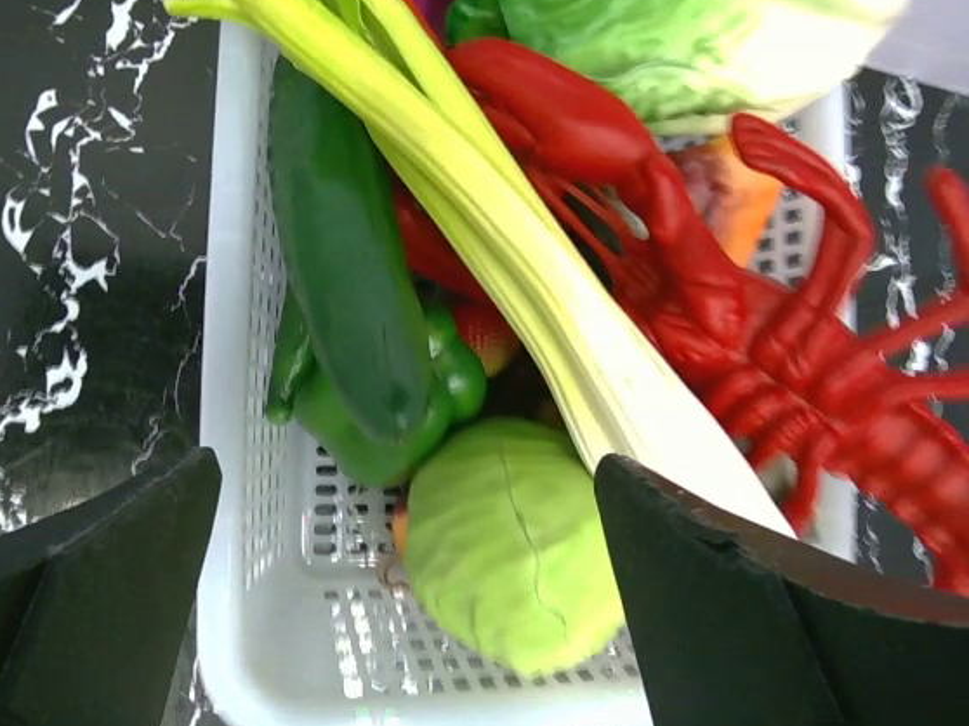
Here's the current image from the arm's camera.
[request] If you walked around to the far side and faced the camera, would the red lobster be on your left or right relative to the leek?
[A] right [B] left
[reply] B
[request] Suppose the red lobster was accidentally set down in the pale green cabbage's spot. To return it, should it go left or right in this view?
[A] left [B] right
[reply] B
